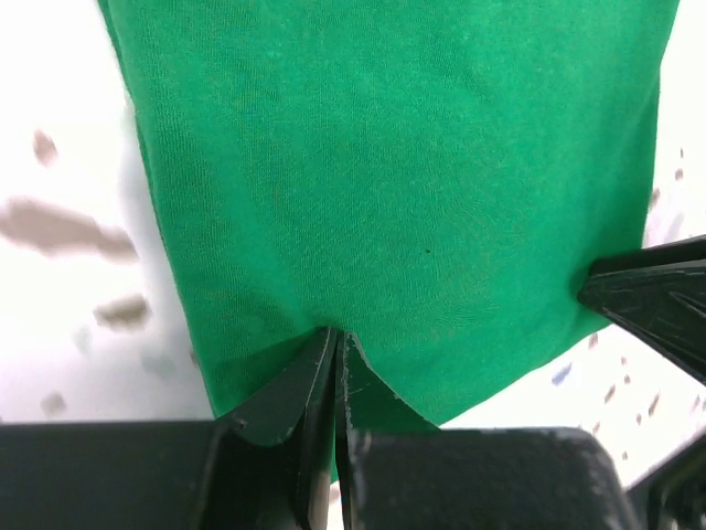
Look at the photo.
[request] Which is closer to where the photo was taken from, the spot at pixel (94, 95) or the spot at pixel (586, 62)?
[reply] the spot at pixel (94, 95)
[request] What distance separates the spot at pixel (534, 25) from the camera? Roughly is fine.
[reply] 165 millimeters
[request] Give me the depth of the spot at pixel (127, 258). Roughly is fine.
[reply] 116 millimeters
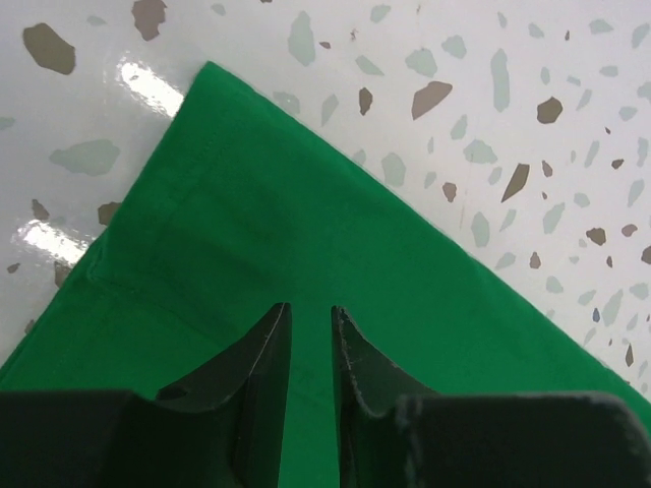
[request] Which is closer to where the photo was taken from, the spot at pixel (628, 350) or the spot at pixel (33, 267)?
[reply] the spot at pixel (33, 267)
[request] What distance separates the spot at pixel (290, 258) from the camera? Roughly is fine.
[reply] 192 millimeters
[request] Give me the depth of the spot at pixel (103, 212). Roughly is fine.
[reply] 165 millimeters
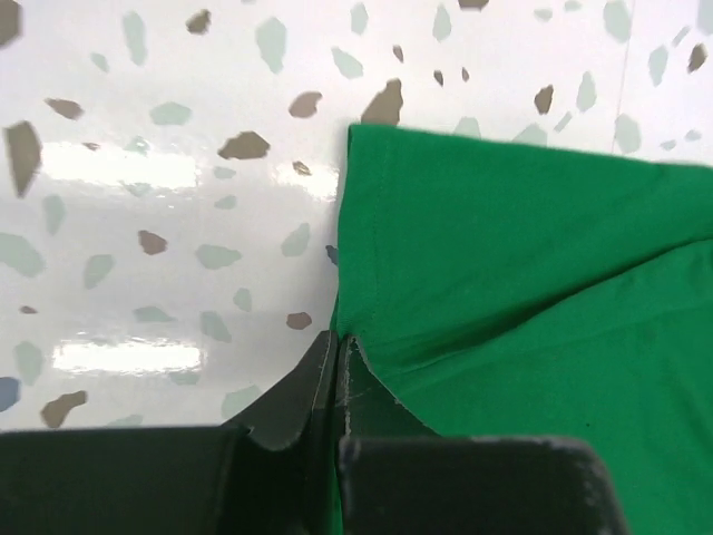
[request] Which is closer to where the photo was taken from, the spot at pixel (353, 405) or the spot at pixel (12, 177)?
[reply] the spot at pixel (353, 405)
[request] What distance separates the spot at pixel (321, 417) from the camera? Roughly is fine.
[reply] 80 millimeters
[request] Give me the depth of the spot at pixel (90, 142). Roughly is fine.
[reply] 160 millimeters
